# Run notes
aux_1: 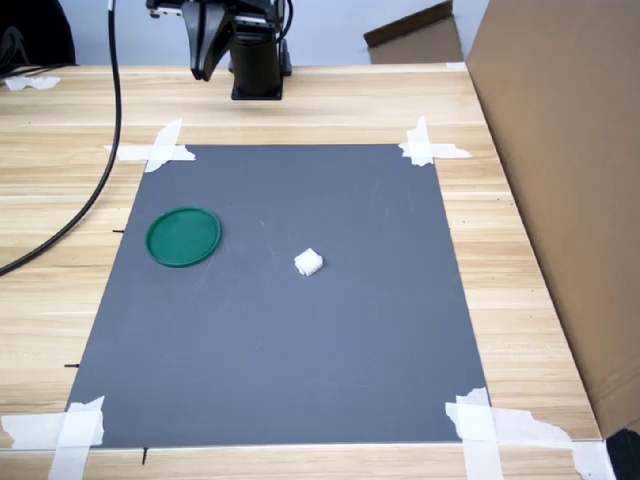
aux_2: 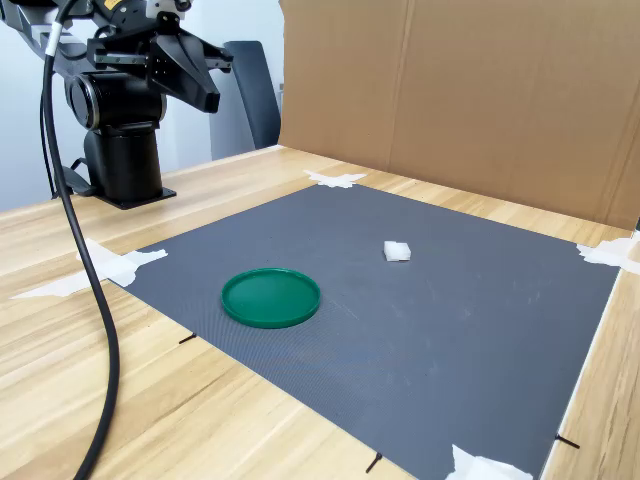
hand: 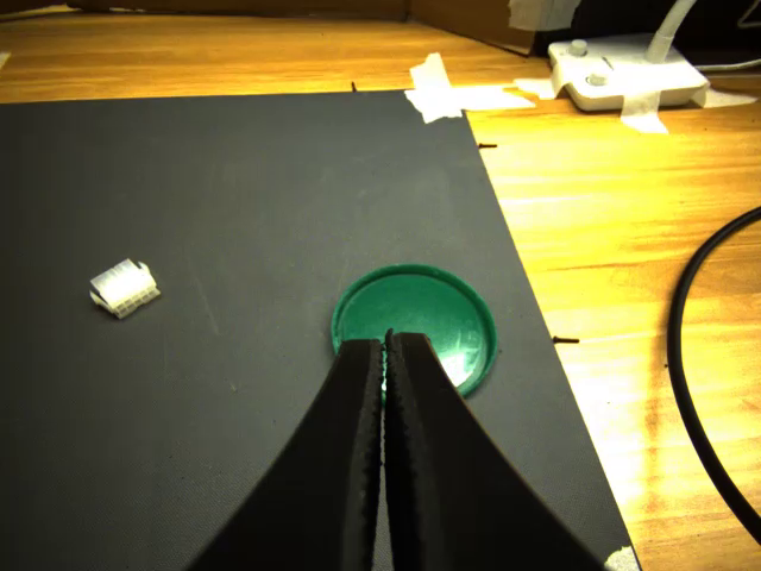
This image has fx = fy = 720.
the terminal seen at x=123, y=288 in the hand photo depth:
13.2 in.
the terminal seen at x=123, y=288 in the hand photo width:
1.1 in.
